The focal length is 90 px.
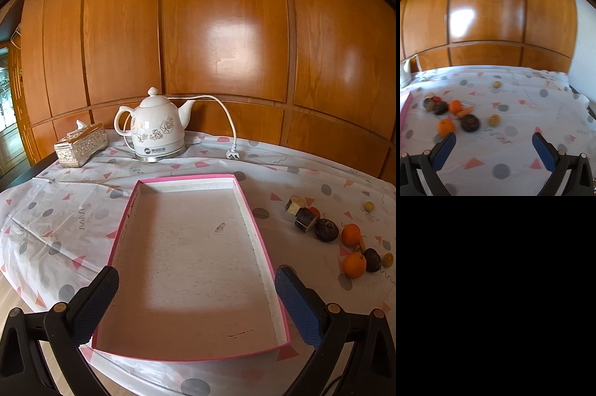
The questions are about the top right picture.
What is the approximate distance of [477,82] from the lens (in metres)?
0.349

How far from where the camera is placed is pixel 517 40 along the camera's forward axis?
1.314 feet

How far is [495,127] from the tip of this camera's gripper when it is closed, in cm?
6.9

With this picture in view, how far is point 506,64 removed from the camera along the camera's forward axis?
1.557 ft

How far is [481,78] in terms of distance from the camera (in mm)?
357

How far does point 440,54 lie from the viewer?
39.5cm

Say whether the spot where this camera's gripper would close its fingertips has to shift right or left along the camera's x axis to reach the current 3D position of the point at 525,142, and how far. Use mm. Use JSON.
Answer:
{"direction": "right", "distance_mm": 62}

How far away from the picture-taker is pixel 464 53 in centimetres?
41.6

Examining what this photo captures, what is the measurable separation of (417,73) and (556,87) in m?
0.777

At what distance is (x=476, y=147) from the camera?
0.150 m

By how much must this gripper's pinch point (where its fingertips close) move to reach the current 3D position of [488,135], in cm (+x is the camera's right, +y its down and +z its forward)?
(-1.4, 2.9, 4.8)

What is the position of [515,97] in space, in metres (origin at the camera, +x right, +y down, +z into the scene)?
(0.055, -0.001, 0.288)

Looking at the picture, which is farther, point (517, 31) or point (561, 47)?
point (561, 47)

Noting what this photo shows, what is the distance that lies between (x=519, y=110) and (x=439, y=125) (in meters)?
0.196

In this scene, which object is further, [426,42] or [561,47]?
[561,47]

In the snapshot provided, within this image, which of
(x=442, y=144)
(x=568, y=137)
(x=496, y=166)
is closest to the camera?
(x=442, y=144)

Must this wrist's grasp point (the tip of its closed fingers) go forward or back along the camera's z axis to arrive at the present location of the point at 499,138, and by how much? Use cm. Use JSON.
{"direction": "forward", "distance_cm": 4.5}

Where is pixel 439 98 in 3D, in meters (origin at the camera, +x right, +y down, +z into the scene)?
(-0.169, -0.001, 0.231)

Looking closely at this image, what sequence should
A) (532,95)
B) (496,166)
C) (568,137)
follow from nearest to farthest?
(496,166), (568,137), (532,95)

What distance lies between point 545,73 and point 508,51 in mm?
223

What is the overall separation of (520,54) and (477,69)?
241 millimetres

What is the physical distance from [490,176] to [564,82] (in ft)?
1.684

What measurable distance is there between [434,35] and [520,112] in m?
0.552

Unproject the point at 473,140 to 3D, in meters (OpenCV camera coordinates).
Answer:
(-0.047, 0.082, 0.160)

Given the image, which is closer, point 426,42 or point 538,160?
point 538,160

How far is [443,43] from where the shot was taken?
364mm

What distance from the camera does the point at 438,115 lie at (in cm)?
20.1
